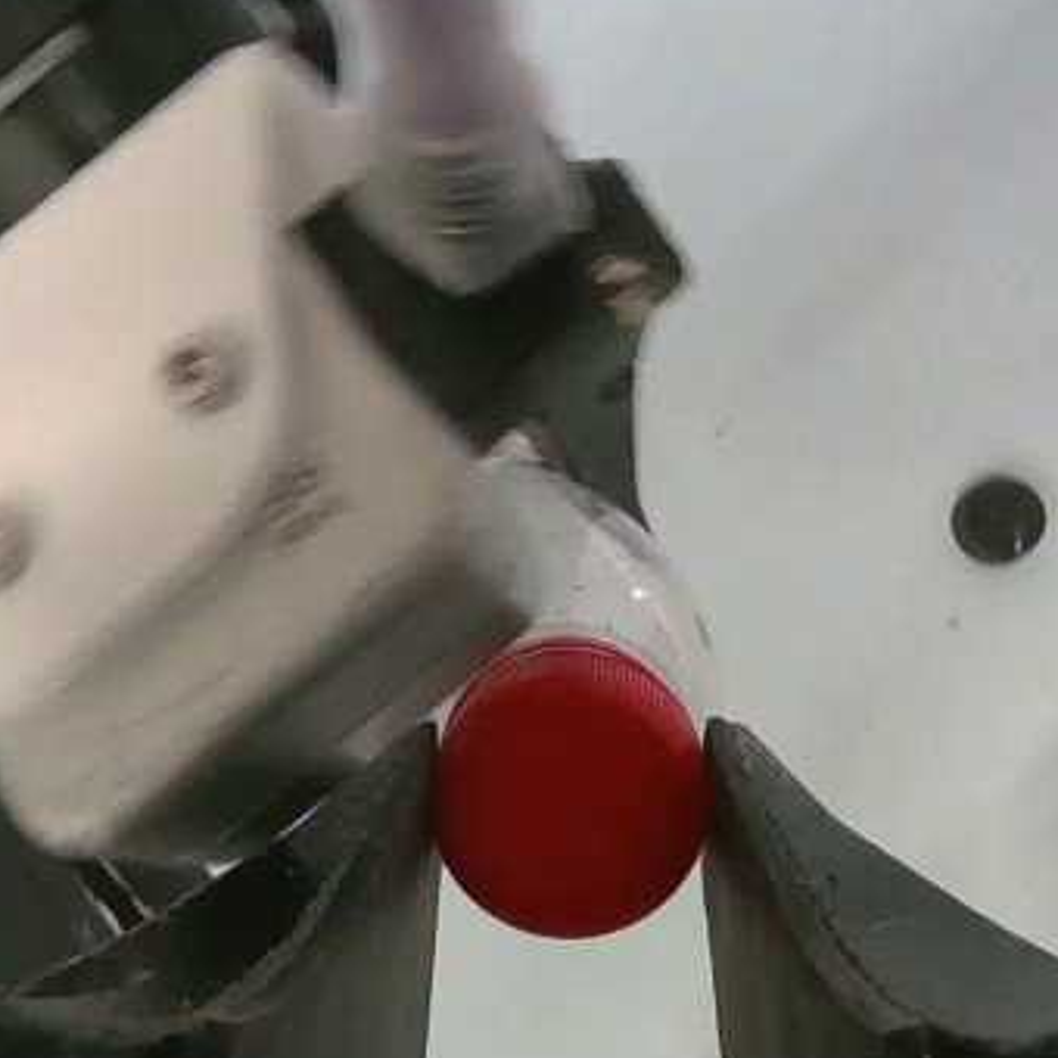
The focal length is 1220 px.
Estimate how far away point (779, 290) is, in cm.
44.1
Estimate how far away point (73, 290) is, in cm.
8.8
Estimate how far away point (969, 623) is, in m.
0.420
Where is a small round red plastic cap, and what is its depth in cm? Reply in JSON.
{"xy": [571, 776], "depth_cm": 12.8}
